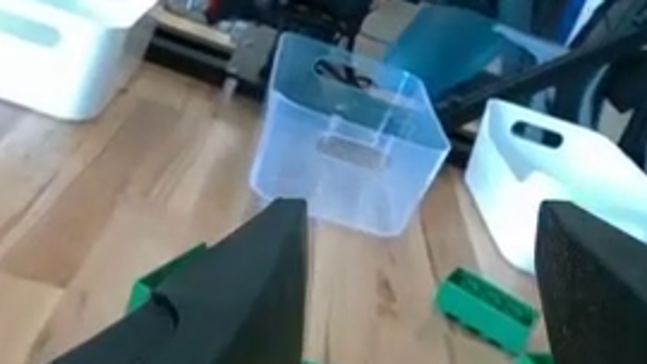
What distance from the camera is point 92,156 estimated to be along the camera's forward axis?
548 mm

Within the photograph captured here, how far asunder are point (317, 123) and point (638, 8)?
421 mm

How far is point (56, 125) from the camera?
1.868 ft

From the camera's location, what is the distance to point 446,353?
18.97 inches

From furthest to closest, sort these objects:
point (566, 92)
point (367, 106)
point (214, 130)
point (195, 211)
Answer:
point (566, 92) → point (367, 106) → point (214, 130) → point (195, 211)

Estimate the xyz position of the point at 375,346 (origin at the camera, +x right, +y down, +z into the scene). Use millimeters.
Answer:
(31, 95, 464)

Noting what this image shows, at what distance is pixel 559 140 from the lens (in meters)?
0.78

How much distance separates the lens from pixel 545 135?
77.4cm

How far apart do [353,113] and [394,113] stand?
0.159 ft

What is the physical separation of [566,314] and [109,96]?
0.56 metres

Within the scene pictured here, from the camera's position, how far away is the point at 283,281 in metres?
0.08

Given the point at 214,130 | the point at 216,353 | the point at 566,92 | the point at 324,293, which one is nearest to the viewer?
the point at 216,353

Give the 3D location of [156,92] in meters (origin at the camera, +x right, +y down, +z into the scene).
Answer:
(-0.146, -0.080, 0.689)

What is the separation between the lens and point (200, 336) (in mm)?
69

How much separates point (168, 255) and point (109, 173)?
0.310ft

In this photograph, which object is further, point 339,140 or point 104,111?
point 104,111

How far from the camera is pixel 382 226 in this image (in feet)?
1.94

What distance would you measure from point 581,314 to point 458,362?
0.40m

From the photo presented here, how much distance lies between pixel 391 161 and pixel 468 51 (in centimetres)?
26.0

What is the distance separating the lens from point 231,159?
0.62m

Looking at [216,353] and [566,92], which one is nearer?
[216,353]

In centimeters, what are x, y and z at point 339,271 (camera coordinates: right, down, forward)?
(1.1, 5.9, 52.5)

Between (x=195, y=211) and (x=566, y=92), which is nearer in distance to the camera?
(x=195, y=211)
